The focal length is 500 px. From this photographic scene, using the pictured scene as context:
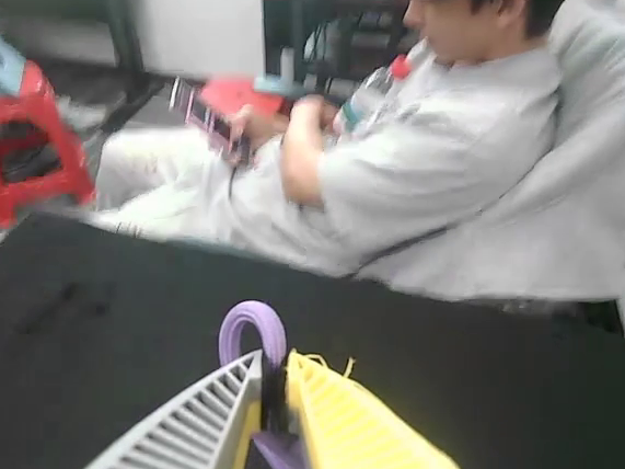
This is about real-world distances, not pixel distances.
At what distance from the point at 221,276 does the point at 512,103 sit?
1.260 ft

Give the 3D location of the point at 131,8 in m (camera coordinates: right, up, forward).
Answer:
(-0.860, 1.076, 2.329)

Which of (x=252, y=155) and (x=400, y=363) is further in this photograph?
(x=252, y=155)

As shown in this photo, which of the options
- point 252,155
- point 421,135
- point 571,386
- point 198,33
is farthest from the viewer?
point 198,33

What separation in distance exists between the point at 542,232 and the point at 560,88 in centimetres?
17.2

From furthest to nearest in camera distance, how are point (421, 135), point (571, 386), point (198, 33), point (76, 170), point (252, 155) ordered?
1. point (198, 33)
2. point (76, 170)
3. point (252, 155)
4. point (421, 135)
5. point (571, 386)

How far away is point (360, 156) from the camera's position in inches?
26.26

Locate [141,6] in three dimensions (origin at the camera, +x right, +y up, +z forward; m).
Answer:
(-0.808, 1.080, 2.317)

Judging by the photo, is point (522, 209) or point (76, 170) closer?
point (522, 209)

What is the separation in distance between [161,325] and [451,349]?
277 millimetres

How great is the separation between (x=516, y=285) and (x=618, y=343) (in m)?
0.135

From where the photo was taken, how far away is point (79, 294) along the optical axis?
0.497m

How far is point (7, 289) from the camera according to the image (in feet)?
1.633

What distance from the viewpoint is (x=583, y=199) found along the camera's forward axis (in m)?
0.582

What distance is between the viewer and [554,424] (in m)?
0.431

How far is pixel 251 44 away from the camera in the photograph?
2.317 meters

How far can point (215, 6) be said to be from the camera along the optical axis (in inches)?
88.37

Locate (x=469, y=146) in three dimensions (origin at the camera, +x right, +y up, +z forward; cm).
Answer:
(18.2, 10.3, 58.6)

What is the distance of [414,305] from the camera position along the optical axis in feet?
1.665

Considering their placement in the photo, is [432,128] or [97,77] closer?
[432,128]

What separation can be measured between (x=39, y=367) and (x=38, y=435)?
0.063 metres

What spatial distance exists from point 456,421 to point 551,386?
3.81 inches

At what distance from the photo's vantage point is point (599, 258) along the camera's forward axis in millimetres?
592
